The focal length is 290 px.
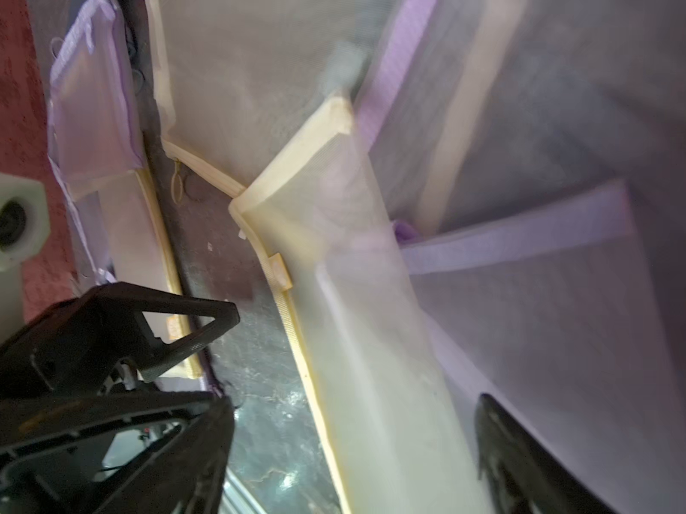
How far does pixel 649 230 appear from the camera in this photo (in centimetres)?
8.1

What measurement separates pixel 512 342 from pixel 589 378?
2.4 cm

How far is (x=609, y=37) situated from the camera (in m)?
0.078

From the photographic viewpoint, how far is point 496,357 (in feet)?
0.378

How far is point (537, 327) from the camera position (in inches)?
4.09

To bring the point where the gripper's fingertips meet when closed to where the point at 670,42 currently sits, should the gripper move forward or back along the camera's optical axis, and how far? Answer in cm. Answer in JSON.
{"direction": "back", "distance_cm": 2.5}

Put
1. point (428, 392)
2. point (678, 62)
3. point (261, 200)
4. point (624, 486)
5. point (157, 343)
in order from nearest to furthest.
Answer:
point (678, 62)
point (624, 486)
point (428, 392)
point (261, 200)
point (157, 343)

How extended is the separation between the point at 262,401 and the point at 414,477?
131 millimetres

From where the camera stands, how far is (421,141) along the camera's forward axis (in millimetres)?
115

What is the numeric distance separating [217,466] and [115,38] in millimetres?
273

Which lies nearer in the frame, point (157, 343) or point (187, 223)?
point (157, 343)

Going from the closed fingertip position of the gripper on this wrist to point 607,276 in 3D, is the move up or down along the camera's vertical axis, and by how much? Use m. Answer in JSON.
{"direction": "up", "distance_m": 0.043}

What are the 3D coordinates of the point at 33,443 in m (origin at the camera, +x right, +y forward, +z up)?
(-0.105, 0.101, -0.059)

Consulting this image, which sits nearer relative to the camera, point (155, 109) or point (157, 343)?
point (157, 343)

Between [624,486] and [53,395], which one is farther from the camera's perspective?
[53,395]

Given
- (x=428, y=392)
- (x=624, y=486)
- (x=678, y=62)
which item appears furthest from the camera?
(x=428, y=392)

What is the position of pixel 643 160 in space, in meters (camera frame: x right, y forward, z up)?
(0.085, 0.079, 0.025)

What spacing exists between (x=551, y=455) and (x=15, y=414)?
17.1cm

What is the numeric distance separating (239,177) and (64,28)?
36.3 cm

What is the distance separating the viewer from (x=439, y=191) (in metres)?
0.115

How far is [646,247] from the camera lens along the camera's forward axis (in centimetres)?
8.2

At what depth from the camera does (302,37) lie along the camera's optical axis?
138mm

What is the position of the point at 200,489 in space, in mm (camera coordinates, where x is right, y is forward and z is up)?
(-40, 82, -60)

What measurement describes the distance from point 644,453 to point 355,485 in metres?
0.149

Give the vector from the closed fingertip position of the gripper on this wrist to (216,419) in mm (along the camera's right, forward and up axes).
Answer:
(-40, -9, 4)

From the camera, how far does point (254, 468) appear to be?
268 mm

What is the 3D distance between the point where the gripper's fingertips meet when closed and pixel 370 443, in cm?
9.1
